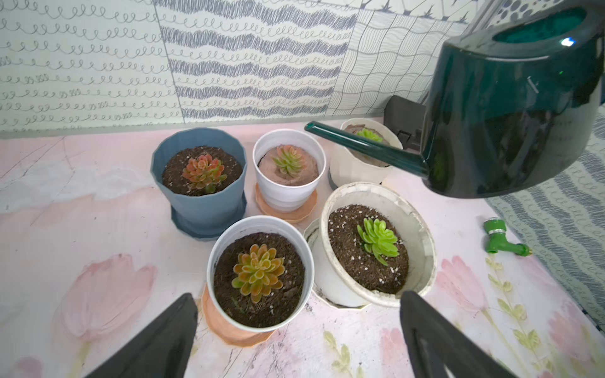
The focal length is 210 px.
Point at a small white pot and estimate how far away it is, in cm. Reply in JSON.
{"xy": [404, 222], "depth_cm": 33.6}
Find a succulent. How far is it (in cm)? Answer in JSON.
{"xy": [259, 269], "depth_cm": 25.9}
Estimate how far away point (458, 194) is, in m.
0.25
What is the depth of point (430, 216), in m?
0.52
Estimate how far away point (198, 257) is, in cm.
36.4
